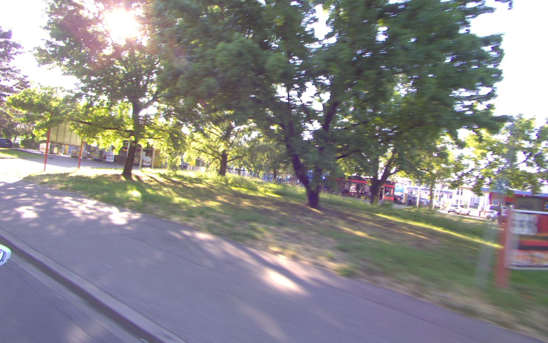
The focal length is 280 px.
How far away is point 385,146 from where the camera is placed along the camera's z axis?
1014cm

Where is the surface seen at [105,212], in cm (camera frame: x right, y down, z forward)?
(-429, 80, 713)

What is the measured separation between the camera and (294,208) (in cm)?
1141

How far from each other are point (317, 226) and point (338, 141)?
346 cm

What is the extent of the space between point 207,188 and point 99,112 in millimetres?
6847

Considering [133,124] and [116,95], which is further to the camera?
[133,124]

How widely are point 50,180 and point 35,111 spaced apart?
4791mm

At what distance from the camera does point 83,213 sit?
22.1 feet

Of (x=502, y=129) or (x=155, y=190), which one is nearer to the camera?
(x=502, y=129)

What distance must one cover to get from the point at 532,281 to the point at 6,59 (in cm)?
4005

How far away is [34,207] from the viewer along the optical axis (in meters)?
6.85

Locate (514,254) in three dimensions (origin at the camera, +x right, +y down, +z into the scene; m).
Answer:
(3.88, 1.17, 4.57)

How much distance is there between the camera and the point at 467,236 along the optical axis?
1114 centimetres

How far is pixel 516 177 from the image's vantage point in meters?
22.3

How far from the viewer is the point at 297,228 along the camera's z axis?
7.31m

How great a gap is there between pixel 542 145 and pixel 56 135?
1490 inches

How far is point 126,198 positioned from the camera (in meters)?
8.92

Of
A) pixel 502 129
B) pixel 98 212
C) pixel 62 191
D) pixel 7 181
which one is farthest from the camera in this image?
pixel 7 181

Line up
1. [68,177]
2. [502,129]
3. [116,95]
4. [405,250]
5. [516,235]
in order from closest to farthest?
[516,235], [405,250], [502,129], [116,95], [68,177]

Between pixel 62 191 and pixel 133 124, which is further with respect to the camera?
pixel 133 124

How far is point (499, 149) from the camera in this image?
21988 mm

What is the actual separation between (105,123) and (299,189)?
42.9ft

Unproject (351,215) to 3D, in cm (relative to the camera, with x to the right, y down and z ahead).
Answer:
(313, 142, 1159)
